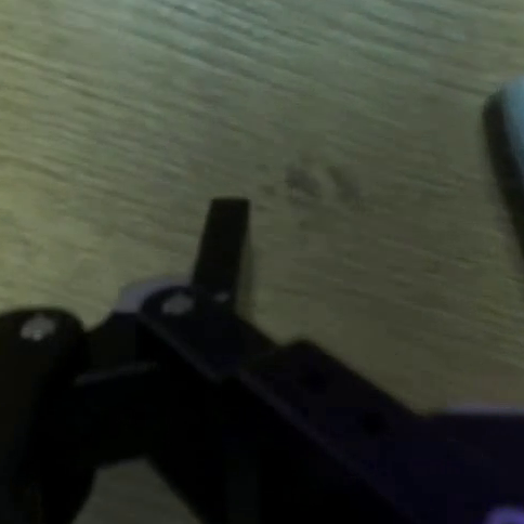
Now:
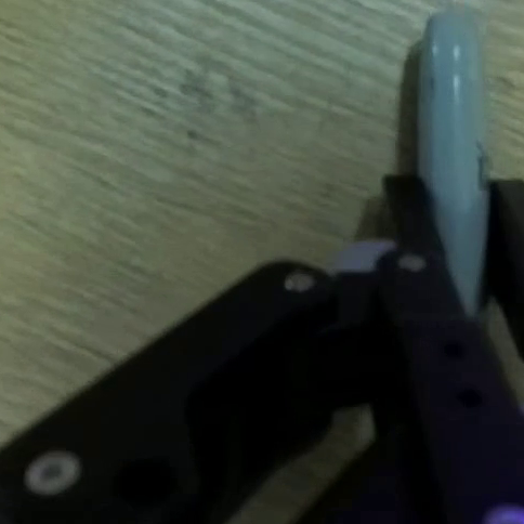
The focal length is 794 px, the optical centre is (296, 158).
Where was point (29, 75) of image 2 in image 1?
[144, 183]
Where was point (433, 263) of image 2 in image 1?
on the gripper
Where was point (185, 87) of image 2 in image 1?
[291, 180]
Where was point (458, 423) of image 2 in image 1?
on the gripper
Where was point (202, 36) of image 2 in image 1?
[301, 129]
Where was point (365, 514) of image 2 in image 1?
on the gripper
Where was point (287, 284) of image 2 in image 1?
on the gripper
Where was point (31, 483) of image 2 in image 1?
on the gripper
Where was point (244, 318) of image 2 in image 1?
on the gripper
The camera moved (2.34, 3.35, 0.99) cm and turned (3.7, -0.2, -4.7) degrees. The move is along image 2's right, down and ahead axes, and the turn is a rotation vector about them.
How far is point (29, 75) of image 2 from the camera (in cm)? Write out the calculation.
In image 1: (144, 183)
Lens distortion: small
Without the rotation = (144, 183) rotated by (-3.7, 0.2, 4.7) degrees = (143, 222)
Parallax in y = 222 - 75 = 147 px
Pixels from centre = 222 - 158 = 64 px
Depth = (focal length * move down - pixels from centre * move ahead) / parallax = (794 * 3.35 - 64 * 0.99) / 147 = (2659.9 - 63.36) / 147 = 2596.54 / 147 = 17.7 cm
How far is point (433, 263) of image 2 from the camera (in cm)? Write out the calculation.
In image 1: it moves with the camera, so can't triangulate
Depth by eye ~ 12.8 cm
